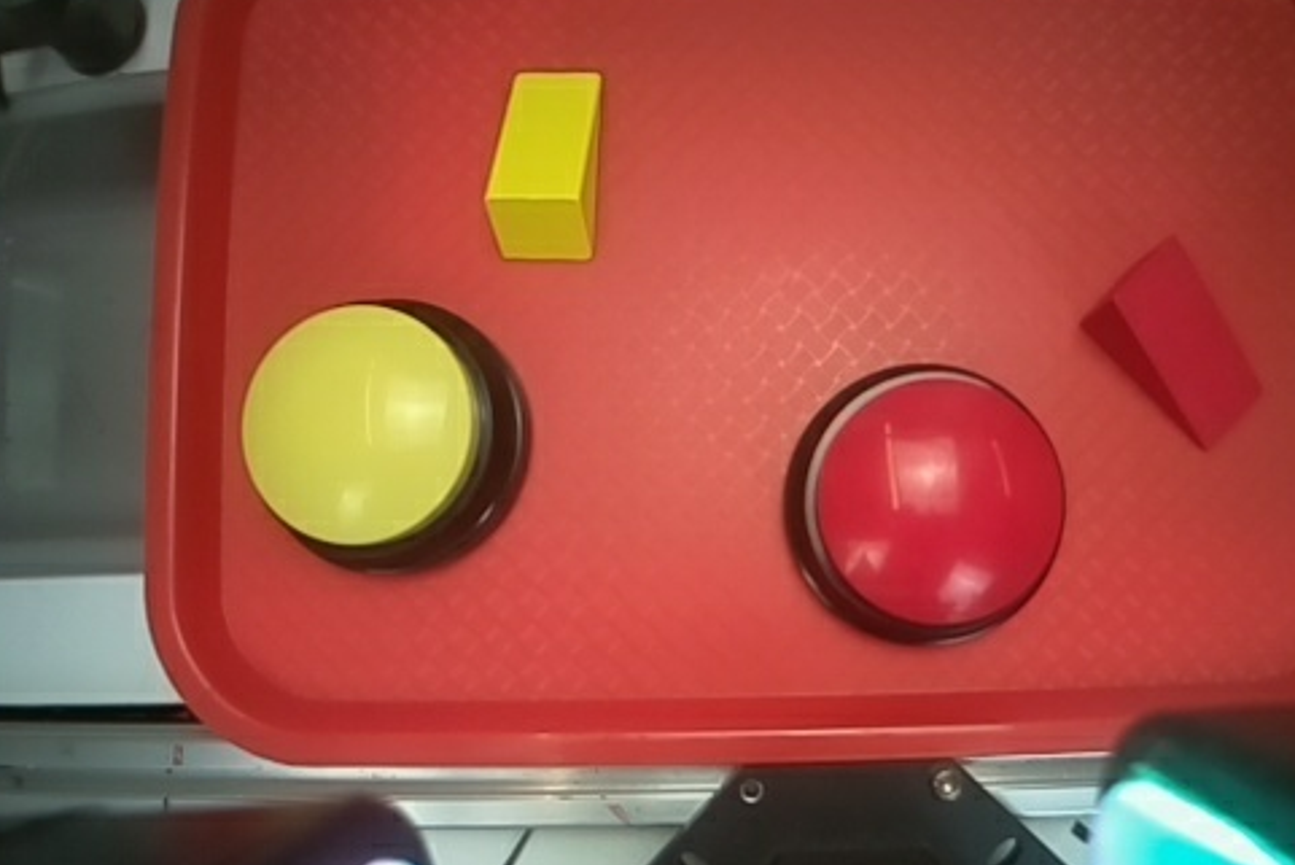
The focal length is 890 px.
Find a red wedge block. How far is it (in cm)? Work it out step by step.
Location: (1175, 335)
Endpoints: (1141, 388), (1219, 309)
Size in pixels = √((1219 - 1141)² + (388 - 309)²) = 111 px
Actual size ≈ 3.8 cm
Depth = focal length · actual size / size in pixels = 890 · 3.8 / 111 = 30.5 cm
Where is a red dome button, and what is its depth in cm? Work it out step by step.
Location: (932, 497)
Endpoints: (789, 522), (1061, 488)
Size in pixels = √((1061 - 789)² + (522 - 488)²) = 274 px
Actual size ≈ 8.4 cm
Depth = focal length · actual size / size in pixels = 890 · 8.4 / 274 = 27.3 cm
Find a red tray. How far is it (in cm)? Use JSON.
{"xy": [771, 9], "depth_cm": 30.3}
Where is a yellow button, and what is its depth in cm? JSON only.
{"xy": [362, 429], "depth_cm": 24.8}
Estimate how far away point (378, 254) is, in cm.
29.3
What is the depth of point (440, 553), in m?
0.273
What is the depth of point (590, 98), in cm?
28.2
